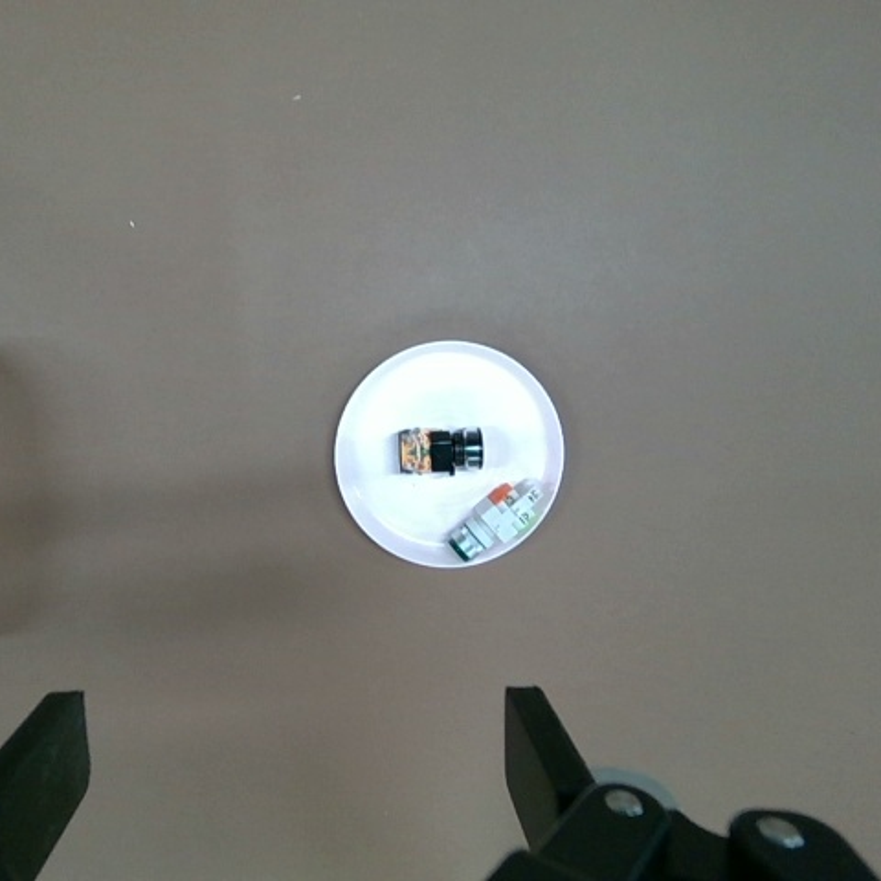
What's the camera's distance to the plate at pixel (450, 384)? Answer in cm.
Looks like 58 cm.
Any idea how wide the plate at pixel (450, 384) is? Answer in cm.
Maybe 19 cm.
